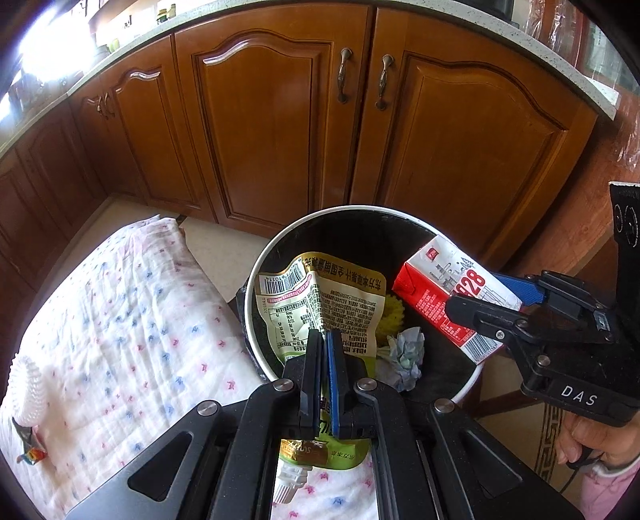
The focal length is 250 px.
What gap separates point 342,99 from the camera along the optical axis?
0.366 m

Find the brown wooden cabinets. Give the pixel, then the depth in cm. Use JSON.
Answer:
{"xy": [272, 119], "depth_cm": 44.7}

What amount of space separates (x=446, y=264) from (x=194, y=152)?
710 millimetres

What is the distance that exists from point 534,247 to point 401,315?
0.536m

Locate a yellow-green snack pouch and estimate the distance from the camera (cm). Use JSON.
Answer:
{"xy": [320, 298], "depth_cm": 12.5}

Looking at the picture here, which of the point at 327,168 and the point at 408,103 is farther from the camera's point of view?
the point at 327,168

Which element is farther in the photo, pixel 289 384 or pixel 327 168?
pixel 327 168

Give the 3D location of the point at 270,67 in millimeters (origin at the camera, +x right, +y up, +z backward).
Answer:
(-102, 395, -343)

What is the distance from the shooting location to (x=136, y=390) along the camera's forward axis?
14.8 cm

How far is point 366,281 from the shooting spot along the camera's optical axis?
144 millimetres

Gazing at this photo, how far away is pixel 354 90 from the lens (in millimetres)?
348

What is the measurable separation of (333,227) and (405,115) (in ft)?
1.014

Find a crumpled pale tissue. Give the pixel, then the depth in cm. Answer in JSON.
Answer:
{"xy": [404, 353], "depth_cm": 24.8}

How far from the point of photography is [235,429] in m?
0.062

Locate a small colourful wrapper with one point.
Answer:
(29, 450)

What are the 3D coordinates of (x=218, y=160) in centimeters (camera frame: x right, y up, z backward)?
(-29.1, 31.1, -58.6)

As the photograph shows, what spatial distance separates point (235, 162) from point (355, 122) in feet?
1.105

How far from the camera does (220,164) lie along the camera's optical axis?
594 mm

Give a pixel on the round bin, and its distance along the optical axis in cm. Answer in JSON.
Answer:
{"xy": [362, 210], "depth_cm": 23.5}

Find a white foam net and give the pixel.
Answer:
[26, 384]

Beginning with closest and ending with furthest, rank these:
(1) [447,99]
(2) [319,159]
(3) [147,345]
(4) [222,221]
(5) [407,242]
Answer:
(3) [147,345] < (5) [407,242] < (1) [447,99] < (2) [319,159] < (4) [222,221]

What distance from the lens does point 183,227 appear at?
868 millimetres

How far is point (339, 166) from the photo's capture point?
0.501 m
